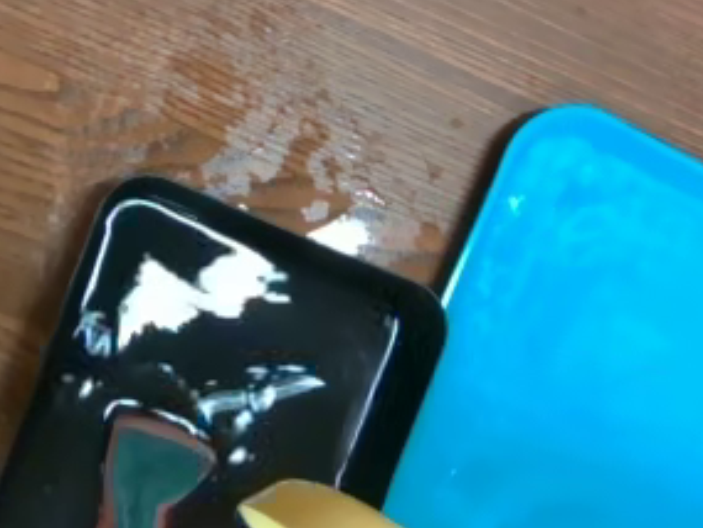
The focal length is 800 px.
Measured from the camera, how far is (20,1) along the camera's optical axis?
0.385m

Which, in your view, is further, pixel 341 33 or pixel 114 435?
pixel 341 33

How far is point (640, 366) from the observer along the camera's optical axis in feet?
1.663

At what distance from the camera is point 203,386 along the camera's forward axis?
16.20 inches

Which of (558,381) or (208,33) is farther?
(558,381)

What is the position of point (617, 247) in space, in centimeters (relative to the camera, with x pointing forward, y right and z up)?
(50.2, 15.0, 0.8)

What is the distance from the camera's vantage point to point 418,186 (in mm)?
461

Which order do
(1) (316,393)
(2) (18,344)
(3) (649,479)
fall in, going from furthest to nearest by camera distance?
(3) (649,479) > (1) (316,393) > (2) (18,344)

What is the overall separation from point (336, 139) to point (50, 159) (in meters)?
0.152

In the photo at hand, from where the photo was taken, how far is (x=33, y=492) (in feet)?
1.241

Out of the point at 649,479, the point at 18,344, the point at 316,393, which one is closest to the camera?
the point at 18,344

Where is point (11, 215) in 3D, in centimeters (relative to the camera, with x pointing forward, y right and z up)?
(38.0, -17.0, 2.5)

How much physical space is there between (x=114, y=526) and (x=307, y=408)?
119 mm

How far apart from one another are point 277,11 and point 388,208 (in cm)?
12.1

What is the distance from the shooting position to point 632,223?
1.656 feet

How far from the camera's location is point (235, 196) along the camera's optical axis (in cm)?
42.3

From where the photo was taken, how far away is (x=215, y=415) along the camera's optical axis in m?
0.413

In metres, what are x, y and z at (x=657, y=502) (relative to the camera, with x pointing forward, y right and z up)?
(0.511, 0.179, -0.143)

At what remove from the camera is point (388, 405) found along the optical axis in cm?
43.8

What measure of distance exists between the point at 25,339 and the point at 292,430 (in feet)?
0.488

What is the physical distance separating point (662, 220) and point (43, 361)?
14.33 inches

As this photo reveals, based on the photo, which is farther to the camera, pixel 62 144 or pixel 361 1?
pixel 361 1

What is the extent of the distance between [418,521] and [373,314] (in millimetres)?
120
